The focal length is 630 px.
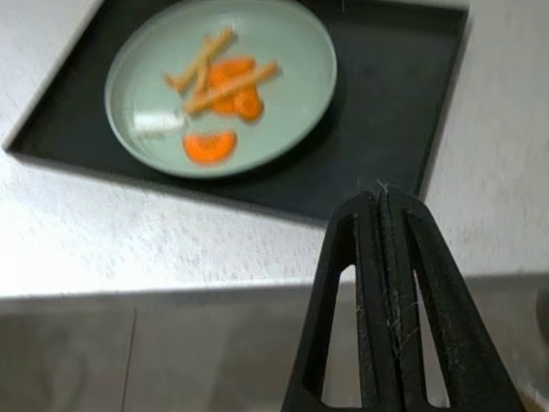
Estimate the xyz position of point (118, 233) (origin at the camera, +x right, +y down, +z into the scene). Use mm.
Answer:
(-123, 22, 510)

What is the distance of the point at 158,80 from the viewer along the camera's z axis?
577mm

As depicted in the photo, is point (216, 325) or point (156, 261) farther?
point (216, 325)

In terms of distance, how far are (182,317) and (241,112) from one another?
93.9 cm

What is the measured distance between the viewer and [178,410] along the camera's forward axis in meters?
1.302

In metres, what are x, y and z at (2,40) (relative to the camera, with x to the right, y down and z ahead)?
(-0.269, -0.164, 0.653)

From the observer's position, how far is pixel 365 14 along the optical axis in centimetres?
59.4

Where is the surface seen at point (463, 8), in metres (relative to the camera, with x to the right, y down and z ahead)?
(0.173, -0.180, 0.564)

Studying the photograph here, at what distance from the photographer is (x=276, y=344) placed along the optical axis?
1340 millimetres

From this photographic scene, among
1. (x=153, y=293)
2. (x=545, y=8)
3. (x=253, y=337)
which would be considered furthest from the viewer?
(x=253, y=337)

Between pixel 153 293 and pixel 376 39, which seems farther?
pixel 376 39

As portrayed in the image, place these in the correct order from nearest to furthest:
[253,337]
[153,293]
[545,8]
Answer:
[153,293] < [545,8] < [253,337]

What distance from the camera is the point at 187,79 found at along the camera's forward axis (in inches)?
22.39

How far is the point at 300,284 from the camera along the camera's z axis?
18.16 inches

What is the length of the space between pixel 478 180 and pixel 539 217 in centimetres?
5.5

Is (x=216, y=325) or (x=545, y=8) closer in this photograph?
(x=545, y=8)

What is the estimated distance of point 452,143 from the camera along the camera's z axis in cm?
50.7

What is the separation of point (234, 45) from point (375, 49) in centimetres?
13.0

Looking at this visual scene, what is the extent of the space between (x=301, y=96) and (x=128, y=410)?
996mm

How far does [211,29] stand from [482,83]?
0.832 feet

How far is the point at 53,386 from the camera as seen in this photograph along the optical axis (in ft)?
4.523

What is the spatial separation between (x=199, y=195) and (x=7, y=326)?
3.768 feet

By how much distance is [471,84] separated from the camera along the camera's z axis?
1.762 ft
